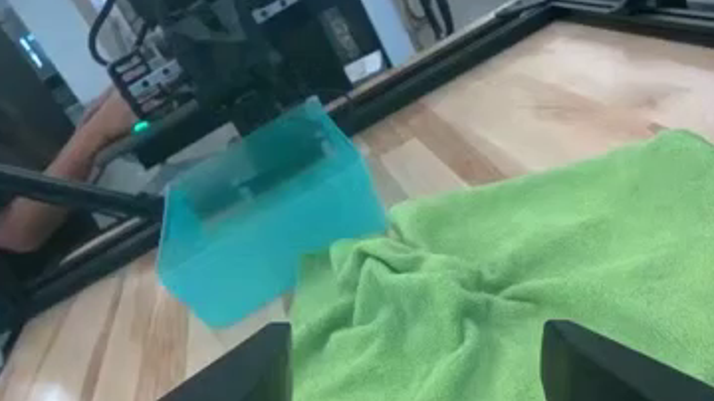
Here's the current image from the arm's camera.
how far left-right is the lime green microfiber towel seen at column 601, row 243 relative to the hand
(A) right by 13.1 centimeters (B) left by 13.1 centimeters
A
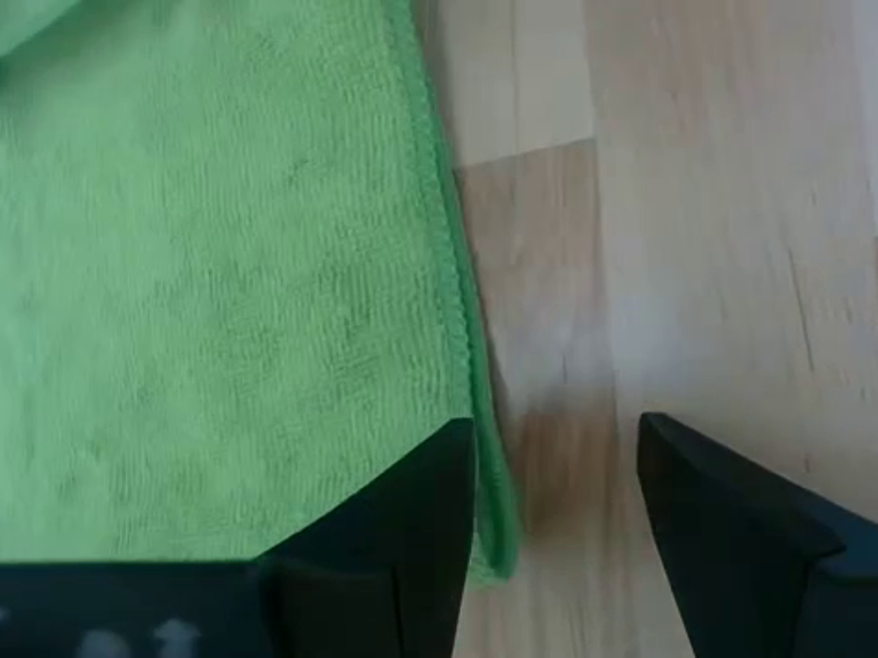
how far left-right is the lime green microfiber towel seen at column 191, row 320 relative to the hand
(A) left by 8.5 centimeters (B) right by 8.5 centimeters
A
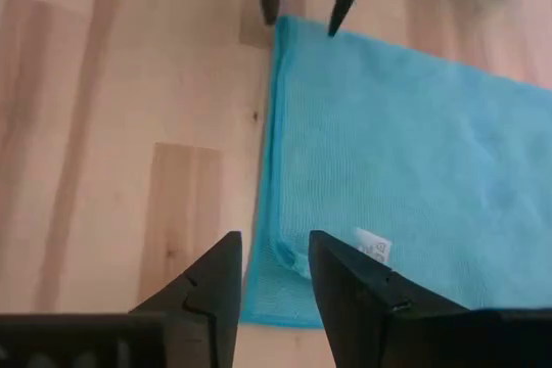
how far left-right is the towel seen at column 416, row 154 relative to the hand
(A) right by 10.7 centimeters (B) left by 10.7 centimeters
A
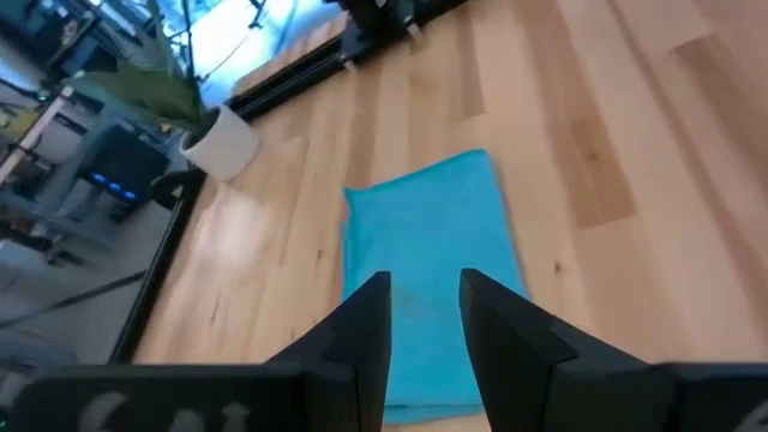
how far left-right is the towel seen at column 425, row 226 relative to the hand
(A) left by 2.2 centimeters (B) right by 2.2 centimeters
B
